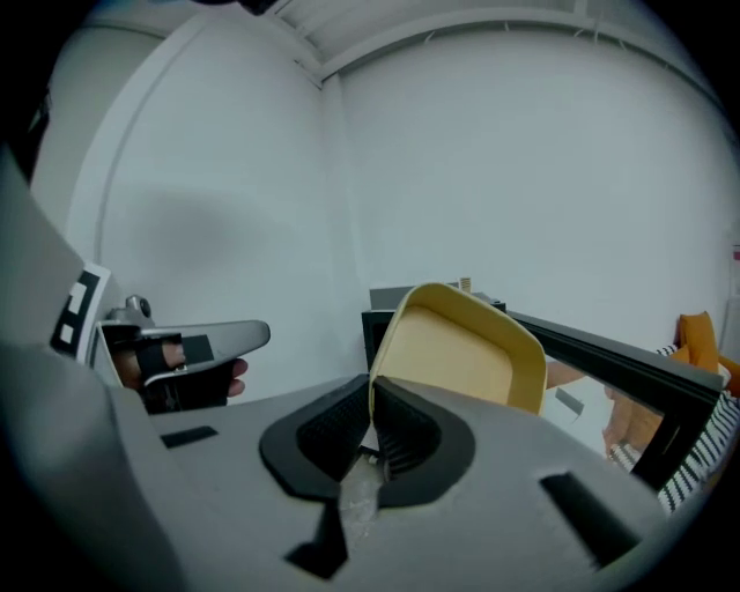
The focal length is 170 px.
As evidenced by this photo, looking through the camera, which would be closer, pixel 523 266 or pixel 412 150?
pixel 523 266

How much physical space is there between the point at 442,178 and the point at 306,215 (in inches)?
25.36

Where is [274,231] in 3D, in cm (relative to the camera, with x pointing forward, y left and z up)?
(62.0, 38.2, 23.9)

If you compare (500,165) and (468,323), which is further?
(500,165)

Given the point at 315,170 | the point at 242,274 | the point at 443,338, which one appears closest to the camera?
the point at 443,338

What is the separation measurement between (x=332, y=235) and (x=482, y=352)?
87.2cm

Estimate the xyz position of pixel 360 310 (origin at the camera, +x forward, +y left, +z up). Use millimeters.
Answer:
(857, 54, -91)

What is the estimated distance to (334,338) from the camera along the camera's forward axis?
2.819ft

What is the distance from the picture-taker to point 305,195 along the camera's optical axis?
2.499ft

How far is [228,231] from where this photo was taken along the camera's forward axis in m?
0.46

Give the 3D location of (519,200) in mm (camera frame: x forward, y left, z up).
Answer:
(533, -604, 372)

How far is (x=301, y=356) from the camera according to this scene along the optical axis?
0.68 metres

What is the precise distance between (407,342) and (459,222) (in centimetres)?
70.7

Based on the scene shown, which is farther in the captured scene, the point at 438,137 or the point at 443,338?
the point at 438,137

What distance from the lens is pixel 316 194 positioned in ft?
2.69

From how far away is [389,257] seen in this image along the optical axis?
807 millimetres

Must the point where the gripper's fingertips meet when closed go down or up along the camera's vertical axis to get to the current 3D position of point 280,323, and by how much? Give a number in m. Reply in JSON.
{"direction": "down", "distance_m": 0.066}

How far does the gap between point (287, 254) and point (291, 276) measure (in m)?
0.09

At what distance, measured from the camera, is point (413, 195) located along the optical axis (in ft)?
2.38

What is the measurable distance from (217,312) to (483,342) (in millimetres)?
635

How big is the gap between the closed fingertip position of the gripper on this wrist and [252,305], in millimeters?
582

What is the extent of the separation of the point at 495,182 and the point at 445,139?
0.31 metres

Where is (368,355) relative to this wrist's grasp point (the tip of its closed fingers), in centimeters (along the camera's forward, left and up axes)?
(41.2, 0.2, -14.2)

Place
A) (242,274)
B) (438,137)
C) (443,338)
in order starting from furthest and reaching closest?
(438,137) > (242,274) > (443,338)

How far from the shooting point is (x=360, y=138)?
79.9 centimetres

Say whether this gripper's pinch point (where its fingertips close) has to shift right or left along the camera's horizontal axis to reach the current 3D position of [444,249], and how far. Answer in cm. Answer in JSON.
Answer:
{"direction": "right", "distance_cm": 32.1}

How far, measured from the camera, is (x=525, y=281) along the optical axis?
0.57 m
